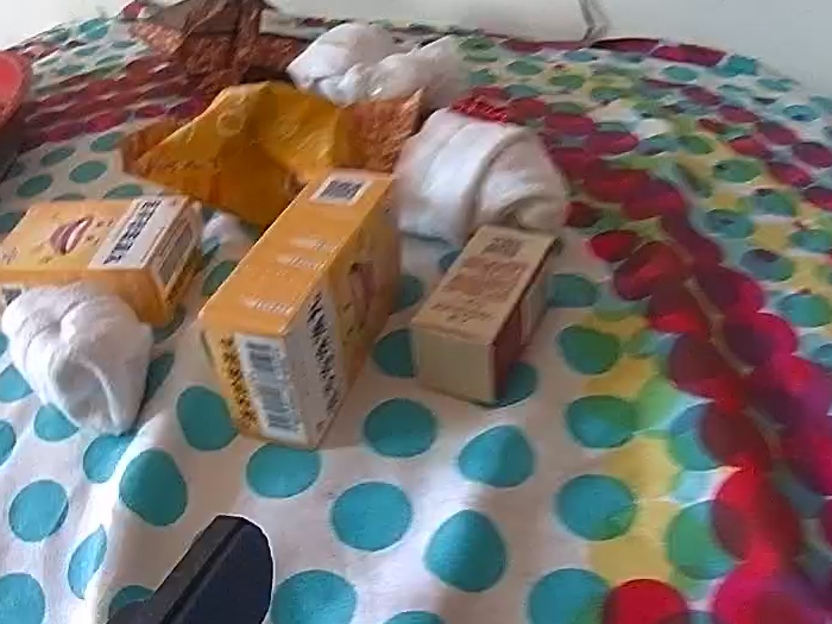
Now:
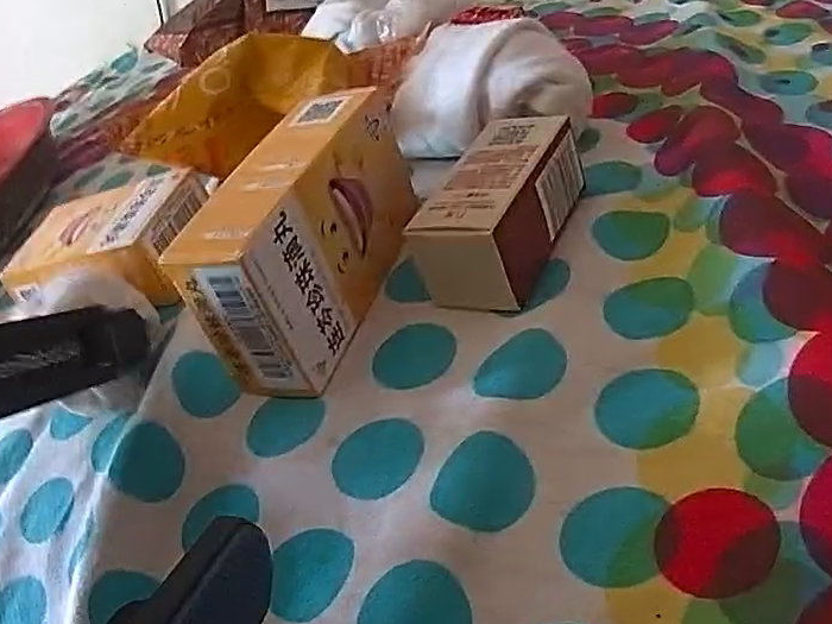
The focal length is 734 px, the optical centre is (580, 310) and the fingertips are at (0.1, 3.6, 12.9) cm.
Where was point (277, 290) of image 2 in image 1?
[302, 361]
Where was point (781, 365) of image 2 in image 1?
[705, 490]
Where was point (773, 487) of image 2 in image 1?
[690, 584]
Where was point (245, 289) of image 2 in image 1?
[280, 358]
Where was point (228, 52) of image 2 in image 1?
[246, 96]
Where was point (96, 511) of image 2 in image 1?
[109, 529]
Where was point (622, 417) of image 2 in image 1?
[577, 512]
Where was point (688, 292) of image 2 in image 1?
[634, 414]
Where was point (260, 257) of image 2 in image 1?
[298, 334]
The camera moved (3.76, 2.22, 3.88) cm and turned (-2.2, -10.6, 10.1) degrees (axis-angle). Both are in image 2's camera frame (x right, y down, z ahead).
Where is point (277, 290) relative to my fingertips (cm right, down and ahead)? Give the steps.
Same point in image 1: (302, 361)
Lens distortion: significant, but it mostly cancels in the depth
Without the rotation = (302, 361) rotated by (2.2, 10.6, -10.1) degrees = (459, 365)
Parallax in x = 459 − 277 = 182 px
Pixels from centre = 459 − 580 = -121 px
Depth = (focal length × move right − pixels from centre × move ahead) ÷ parallax = (734 × 3.76 − (-121) × 3.88) ÷ 182 = (2759.84 − (-469.48)) ÷ 182 = 3229.32 ÷ 182 = 17.7 cm
Right of the camera ≈ -7.8 cm
Down from the camera ≈ -0.5 cm
Offset = (right, down, depth) − fingertips = (-7.8, -0.5, 17.7) − (0.1, 3.6, 12.9) = (-7.9, -4.1, 4.8) cm
Is that point where the fingertips would close? no
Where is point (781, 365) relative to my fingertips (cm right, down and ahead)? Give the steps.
Same point in image 1: (705, 490)
Lens distortion: small
Without the rotation = (705, 490) rotated by (2.2, 10.6, -10.1) degrees = (878, 431)
Parallax in x = 878 − 781 = 97 px
Pixels from centre = 878 − 580 = 298 px
Depth = (focal length × move right − pixels from centre × move ahead) ÷ parallax = (734 × 3.76 − 298 × 3.88) ÷ 97 = (2759.84 − 1156.24) ÷ 97 = 1603.6 ÷ 97 = 16.5 cm
Right of the camera ≈ 4.7 cm
Down from the camera ≈ 1.3 cm
Offset = (right, down, depth) − fingertips = (4.7, 1.3, 16.5) − (0.1, 3.6, 12.9) = (4.6, -2.3, 3.6) cm
Is that point where the fingertips would close? no
